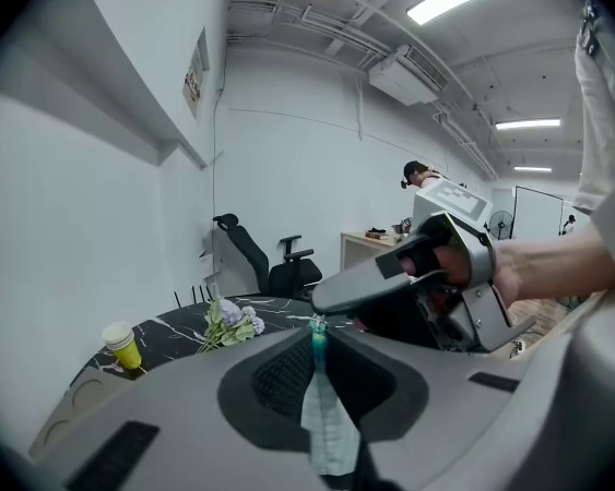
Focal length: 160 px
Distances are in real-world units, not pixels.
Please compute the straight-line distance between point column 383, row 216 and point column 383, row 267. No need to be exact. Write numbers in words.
Two hundred fifty-one centimetres.
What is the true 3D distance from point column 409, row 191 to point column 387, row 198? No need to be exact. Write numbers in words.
Fifty-five centimetres.
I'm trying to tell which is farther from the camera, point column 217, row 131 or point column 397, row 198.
Point column 397, row 198.
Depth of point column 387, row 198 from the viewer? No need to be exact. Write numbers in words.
Two hundred twenty-seven centimetres.
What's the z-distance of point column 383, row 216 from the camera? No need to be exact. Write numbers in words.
Two hundred thirty-two centimetres.
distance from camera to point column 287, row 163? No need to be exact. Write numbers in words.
One hundred sixty-eight centimetres.
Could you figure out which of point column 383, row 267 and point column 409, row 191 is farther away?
Point column 409, row 191.
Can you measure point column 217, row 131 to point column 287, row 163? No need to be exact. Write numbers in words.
Seventy-nine centimetres.
